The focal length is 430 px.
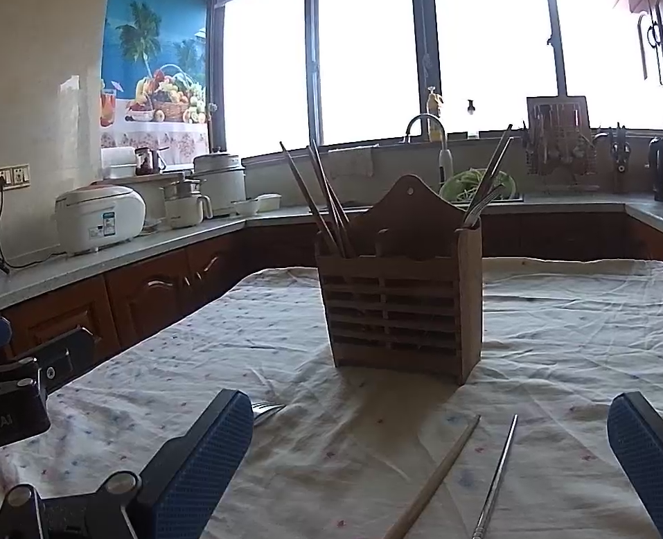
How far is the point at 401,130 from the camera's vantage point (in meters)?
2.134

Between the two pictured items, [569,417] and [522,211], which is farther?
[522,211]

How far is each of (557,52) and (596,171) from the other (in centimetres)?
71.1

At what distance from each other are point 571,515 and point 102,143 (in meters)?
2.149

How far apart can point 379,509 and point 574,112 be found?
1736 mm

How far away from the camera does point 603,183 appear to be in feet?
4.774

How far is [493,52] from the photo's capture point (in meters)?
1.827

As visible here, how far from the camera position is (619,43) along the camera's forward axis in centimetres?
153.1

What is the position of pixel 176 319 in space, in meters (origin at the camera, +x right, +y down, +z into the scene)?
(-0.535, 0.164, 1.384)

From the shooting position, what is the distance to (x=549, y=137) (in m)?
1.493

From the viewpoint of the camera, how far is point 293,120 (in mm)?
2374

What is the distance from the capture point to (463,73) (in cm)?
191.3

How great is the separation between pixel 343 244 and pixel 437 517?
281 millimetres

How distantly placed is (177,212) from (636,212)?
1.686 metres

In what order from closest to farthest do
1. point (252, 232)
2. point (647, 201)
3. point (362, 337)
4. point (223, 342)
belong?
1. point (362, 337)
2. point (223, 342)
3. point (647, 201)
4. point (252, 232)

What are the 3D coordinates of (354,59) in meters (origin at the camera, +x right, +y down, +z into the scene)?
(0.080, -1.155, 2.158)

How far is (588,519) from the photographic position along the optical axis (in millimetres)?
174

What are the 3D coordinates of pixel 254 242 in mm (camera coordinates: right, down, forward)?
(-318, -110, 1735)

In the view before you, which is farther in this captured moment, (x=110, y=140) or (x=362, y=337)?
(x=110, y=140)

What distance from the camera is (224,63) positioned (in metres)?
2.483

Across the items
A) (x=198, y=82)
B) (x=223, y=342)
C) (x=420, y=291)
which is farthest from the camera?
(x=198, y=82)

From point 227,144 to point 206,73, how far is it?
49.1cm

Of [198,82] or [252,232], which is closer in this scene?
[252,232]
